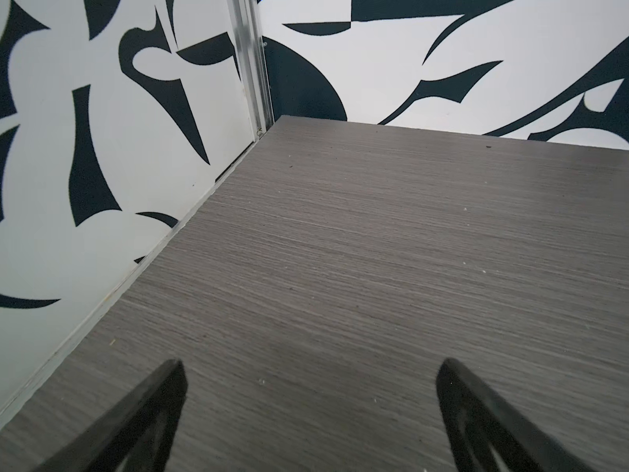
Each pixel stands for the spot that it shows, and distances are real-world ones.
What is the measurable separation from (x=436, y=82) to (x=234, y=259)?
36.1 centimetres

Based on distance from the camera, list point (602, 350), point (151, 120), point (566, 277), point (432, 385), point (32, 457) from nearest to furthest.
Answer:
point (432, 385) < point (32, 457) < point (602, 350) < point (566, 277) < point (151, 120)

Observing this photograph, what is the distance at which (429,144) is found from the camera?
0.359m

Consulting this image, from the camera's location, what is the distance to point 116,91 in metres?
0.253

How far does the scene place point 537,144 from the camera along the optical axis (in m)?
0.347

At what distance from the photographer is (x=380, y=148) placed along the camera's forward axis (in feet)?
1.179

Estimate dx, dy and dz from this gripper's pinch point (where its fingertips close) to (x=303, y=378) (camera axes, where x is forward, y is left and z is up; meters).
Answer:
(0.080, 0.004, -0.040)

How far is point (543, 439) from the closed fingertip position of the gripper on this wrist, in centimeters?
6.4

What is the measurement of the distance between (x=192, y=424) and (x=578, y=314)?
0.882 feet

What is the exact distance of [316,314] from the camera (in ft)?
0.673

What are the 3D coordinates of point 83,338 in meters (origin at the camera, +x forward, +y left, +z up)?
(0.201, 0.178, -0.073)

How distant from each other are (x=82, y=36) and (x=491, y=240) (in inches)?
15.74

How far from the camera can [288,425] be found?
15.9cm

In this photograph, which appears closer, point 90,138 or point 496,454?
point 496,454

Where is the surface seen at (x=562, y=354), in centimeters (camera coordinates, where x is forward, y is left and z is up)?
(17.8, -16.0, -7.2)

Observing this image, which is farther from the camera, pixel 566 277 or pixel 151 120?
pixel 151 120

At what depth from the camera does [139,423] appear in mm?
67

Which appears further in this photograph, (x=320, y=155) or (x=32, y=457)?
(x=320, y=155)

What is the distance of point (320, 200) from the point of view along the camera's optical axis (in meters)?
0.294

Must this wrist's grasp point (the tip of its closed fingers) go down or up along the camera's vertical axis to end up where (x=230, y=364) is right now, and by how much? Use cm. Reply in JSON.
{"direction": "down", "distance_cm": 3.5}

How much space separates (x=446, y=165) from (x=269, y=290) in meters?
0.257

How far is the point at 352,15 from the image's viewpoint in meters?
0.355

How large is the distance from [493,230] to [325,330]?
7.20 inches

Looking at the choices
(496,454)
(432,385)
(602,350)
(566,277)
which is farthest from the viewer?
(566,277)

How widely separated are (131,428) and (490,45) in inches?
18.36

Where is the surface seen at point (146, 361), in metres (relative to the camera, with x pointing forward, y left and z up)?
(0.187, 0.119, -0.083)

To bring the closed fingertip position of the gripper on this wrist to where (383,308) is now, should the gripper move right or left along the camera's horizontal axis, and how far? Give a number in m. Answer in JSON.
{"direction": "right", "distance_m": 0.056}
